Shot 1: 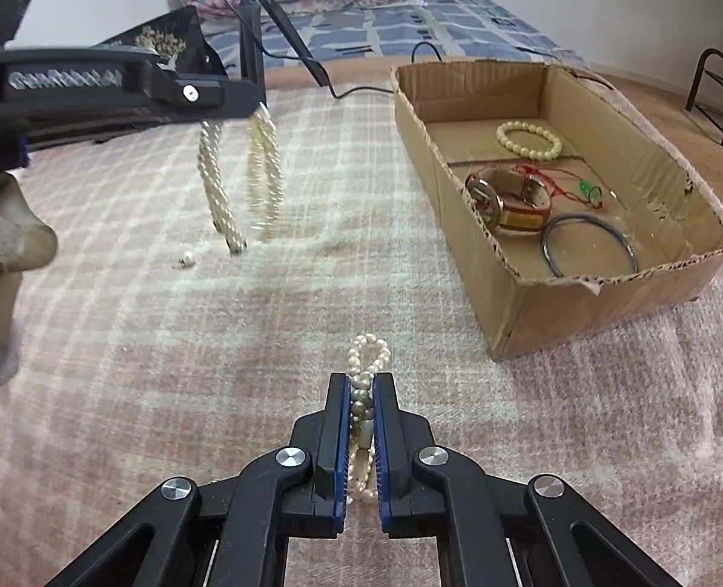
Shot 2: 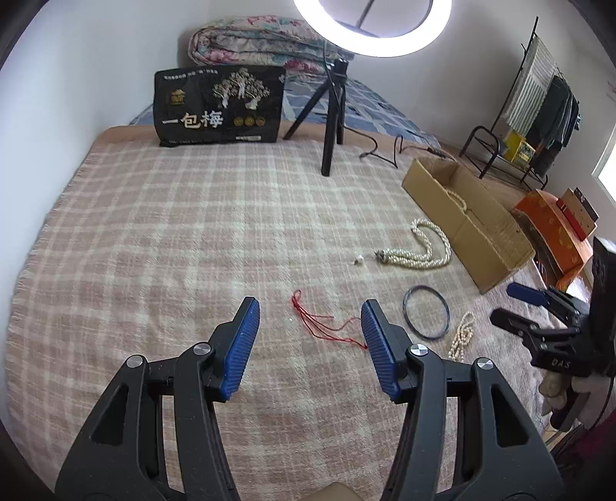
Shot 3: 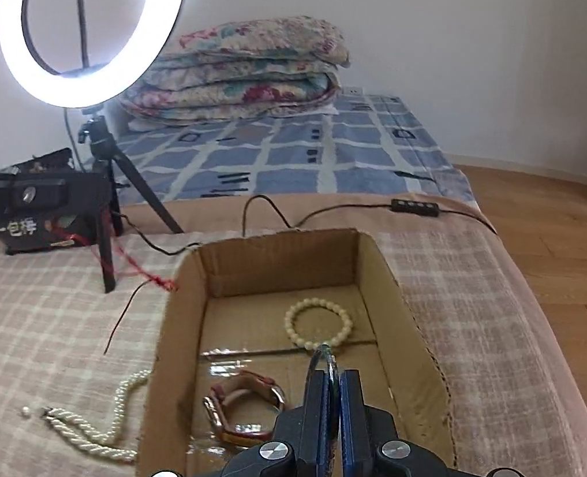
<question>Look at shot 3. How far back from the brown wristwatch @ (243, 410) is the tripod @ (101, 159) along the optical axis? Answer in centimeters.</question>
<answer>Estimated 13.4 cm.</answer>
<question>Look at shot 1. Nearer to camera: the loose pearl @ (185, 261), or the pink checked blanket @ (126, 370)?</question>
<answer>It looks like the pink checked blanket is nearer.</answer>
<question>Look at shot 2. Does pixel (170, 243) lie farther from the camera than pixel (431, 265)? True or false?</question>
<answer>false</answer>
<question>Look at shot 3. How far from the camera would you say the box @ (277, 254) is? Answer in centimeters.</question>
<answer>Approximately 33.7 cm.</answer>
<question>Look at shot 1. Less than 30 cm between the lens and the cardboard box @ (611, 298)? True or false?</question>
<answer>true</answer>
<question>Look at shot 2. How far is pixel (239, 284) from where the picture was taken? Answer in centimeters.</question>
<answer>Pixel (239, 284) sits about 22.3 cm away.</answer>
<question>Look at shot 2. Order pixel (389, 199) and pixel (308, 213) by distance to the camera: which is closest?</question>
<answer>Pixel (308, 213) is closer.</answer>
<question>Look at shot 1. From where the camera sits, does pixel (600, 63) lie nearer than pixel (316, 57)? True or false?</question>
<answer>false</answer>
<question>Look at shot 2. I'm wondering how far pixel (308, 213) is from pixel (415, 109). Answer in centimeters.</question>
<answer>It's about 181.8 cm.</answer>
